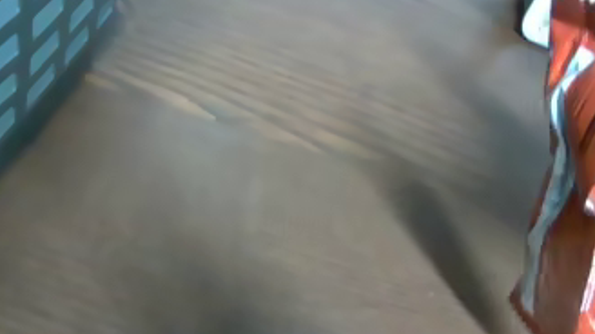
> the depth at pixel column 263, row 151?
Somewhere near 37.0 centimeters.
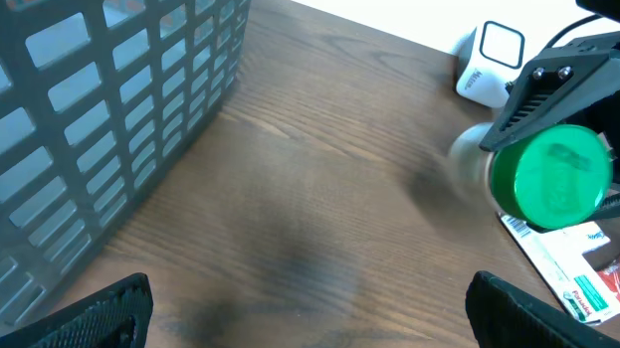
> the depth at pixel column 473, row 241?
Somewhere near 35.4 centimeters.
